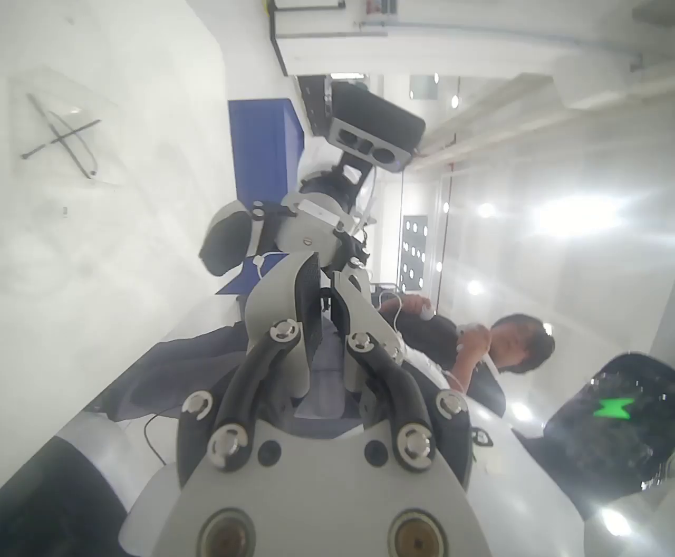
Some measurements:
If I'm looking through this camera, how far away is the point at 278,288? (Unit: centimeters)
It's about 11.1 centimeters away.
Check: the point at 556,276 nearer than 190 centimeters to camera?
nope
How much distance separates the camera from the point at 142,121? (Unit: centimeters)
Approximately 35.7 centimeters.
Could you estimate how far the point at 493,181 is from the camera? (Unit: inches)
That's 235.6 inches.
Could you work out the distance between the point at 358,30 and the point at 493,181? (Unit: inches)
About 179.4 inches apart.
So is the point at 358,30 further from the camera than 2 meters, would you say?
yep
